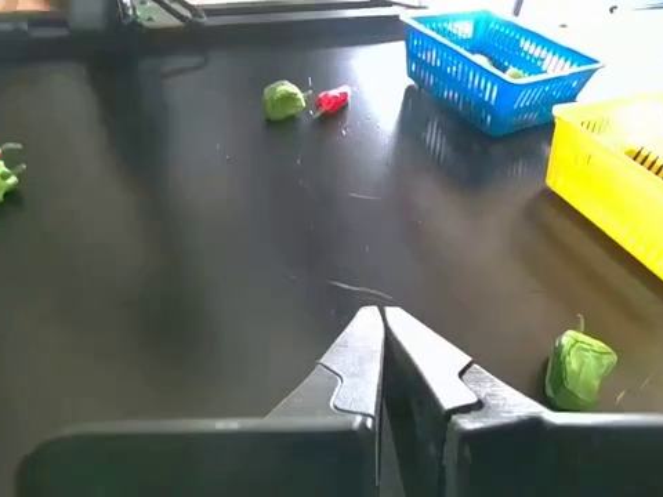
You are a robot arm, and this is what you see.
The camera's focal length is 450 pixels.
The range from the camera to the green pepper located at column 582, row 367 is 19.6 centimeters.
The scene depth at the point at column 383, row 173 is 33.2 centimeters.
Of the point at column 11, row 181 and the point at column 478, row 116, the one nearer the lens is the point at column 11, row 181.
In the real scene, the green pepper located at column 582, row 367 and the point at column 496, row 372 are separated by 3.8 centimeters, point to point.
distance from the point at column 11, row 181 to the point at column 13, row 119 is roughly 10.8 centimeters
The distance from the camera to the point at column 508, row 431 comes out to 4.5 centimeters.
